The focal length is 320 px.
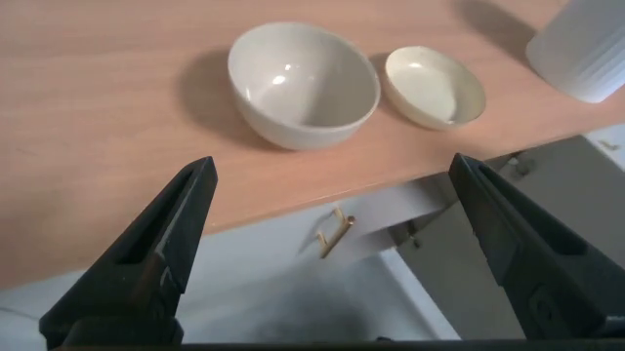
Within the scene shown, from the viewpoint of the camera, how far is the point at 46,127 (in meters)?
0.265

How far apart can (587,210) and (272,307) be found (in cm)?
78.5

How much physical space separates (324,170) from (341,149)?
35mm

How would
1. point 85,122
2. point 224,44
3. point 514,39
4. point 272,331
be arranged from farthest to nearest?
point 272,331 > point 514,39 > point 224,44 > point 85,122

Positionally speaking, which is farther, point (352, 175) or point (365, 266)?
point (365, 266)

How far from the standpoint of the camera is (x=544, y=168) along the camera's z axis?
1.829 feet

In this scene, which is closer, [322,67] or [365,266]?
[322,67]

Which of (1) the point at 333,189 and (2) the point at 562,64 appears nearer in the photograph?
(1) the point at 333,189

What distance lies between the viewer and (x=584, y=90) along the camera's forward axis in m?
0.492

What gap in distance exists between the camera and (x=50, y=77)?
0.975 ft

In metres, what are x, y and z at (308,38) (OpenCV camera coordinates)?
(-0.005, -0.145, 0.328)

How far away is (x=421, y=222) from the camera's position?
90.1 cm

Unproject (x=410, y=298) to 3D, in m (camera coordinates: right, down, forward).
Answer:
(0.328, 0.406, 1.058)

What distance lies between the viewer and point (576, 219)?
0.536 meters

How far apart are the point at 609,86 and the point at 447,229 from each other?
17.47 inches

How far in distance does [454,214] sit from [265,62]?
63.4 centimetres

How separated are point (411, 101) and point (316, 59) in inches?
5.53

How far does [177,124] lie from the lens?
0.981 ft

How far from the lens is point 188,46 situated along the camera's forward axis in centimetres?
37.0

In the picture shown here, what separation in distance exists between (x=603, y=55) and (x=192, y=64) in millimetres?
565

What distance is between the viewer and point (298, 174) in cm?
29.7

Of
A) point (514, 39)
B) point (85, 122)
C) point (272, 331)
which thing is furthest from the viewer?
point (272, 331)

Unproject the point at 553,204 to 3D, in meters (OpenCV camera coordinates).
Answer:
(0.430, 0.047, 0.561)
